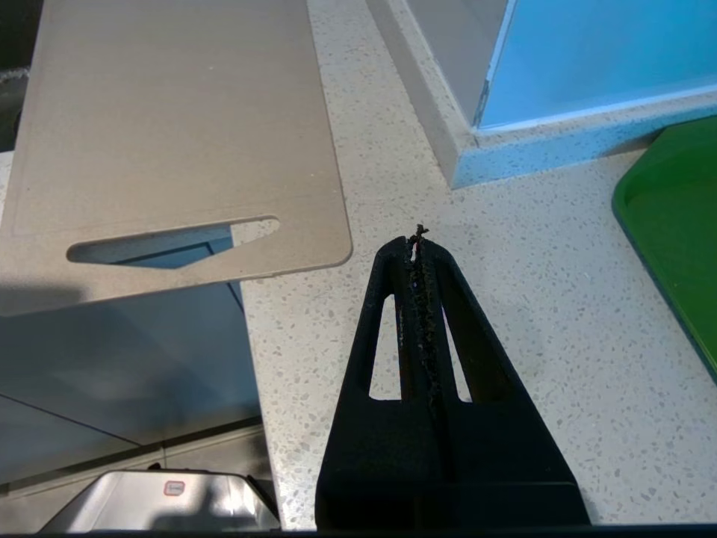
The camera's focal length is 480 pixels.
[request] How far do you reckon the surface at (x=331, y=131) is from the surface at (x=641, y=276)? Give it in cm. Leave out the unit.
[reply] 32.6
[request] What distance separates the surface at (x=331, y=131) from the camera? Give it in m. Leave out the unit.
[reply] 0.486
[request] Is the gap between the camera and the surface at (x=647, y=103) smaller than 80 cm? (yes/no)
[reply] Yes
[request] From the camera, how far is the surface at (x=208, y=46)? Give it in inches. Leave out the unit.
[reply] 20.8
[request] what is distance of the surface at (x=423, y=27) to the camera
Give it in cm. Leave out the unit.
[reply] 47.2
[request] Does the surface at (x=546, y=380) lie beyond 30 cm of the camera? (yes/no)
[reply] Yes
